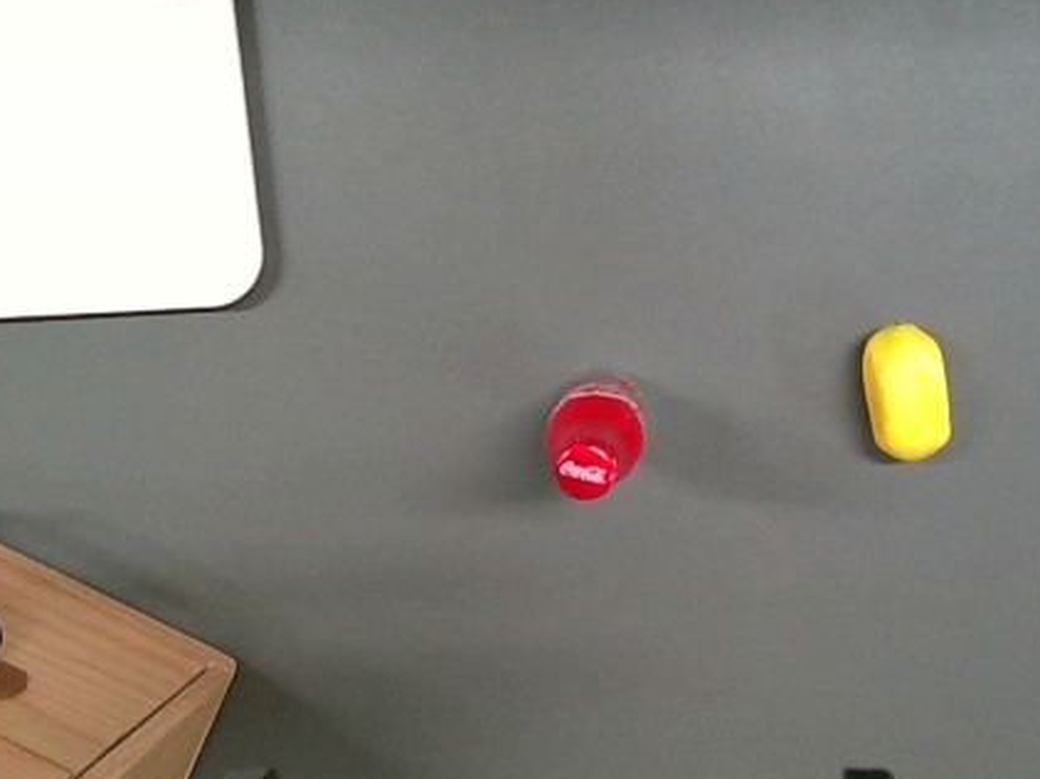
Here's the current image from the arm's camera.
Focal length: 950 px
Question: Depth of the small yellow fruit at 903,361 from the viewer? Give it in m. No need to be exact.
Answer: 0.56 m

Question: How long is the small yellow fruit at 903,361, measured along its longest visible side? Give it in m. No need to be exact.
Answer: 0.08 m

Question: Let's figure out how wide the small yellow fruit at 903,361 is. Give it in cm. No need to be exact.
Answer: 5 cm

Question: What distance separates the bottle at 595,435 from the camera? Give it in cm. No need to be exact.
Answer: 47 cm

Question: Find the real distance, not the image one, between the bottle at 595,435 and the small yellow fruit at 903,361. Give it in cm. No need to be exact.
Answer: 20 cm

